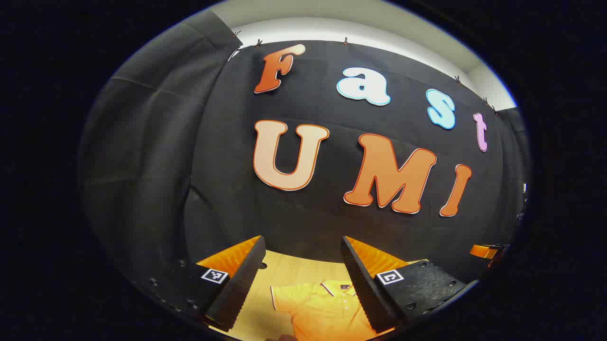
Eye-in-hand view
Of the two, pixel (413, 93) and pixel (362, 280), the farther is pixel (413, 93).
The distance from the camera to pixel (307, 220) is 65.0 centimeters.
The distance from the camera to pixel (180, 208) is 52.4 centimeters.
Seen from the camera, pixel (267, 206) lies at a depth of 68.5 centimeters.
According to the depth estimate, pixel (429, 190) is 48.8 centimeters from the camera.
